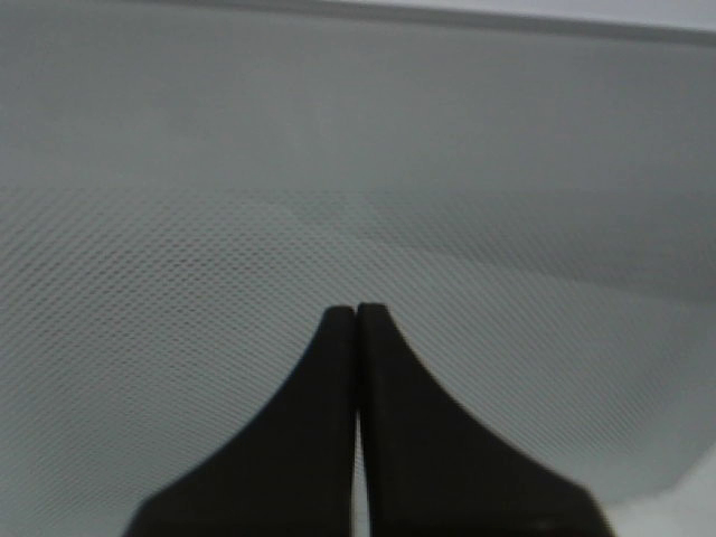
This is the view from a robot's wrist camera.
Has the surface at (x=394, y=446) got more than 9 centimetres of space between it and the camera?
Nope
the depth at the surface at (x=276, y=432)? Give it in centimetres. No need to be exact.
7 centimetres
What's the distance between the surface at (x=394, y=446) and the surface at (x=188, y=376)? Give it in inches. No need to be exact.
8 inches
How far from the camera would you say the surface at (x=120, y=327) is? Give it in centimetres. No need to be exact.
22 centimetres
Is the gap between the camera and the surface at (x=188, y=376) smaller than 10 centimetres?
Nope
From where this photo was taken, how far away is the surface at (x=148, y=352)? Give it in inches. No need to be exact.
9 inches
